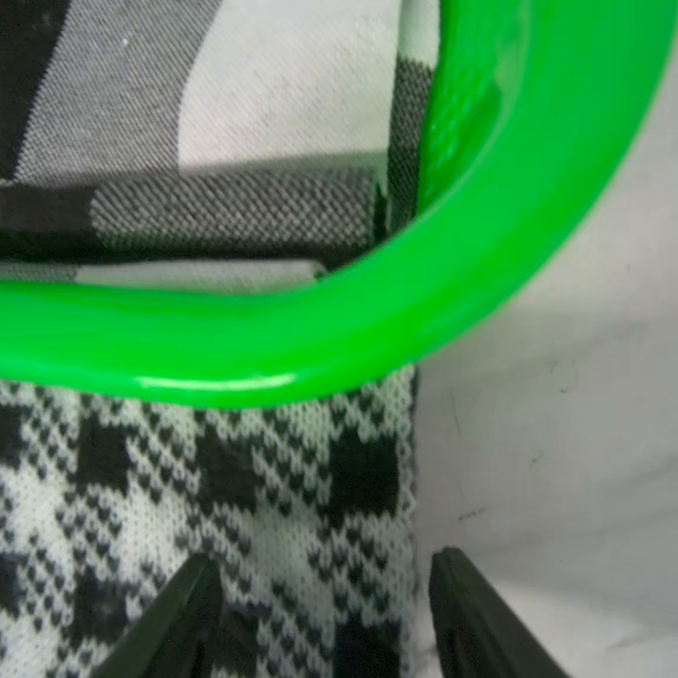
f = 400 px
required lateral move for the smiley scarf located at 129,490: Left
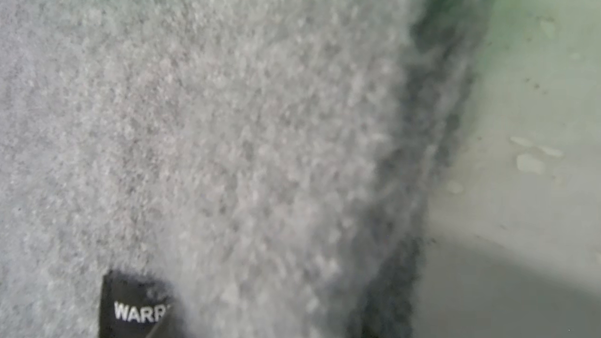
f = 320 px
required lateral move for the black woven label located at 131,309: Left
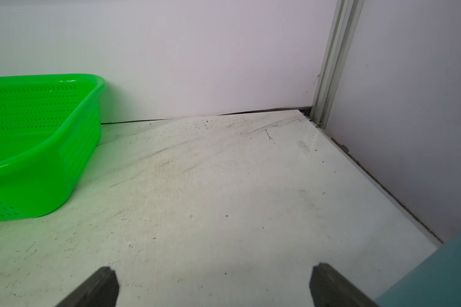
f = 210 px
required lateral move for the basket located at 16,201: Left
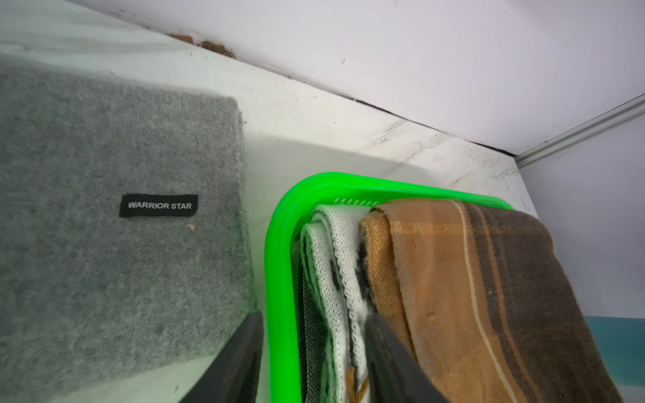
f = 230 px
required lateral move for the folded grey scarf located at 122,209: Left
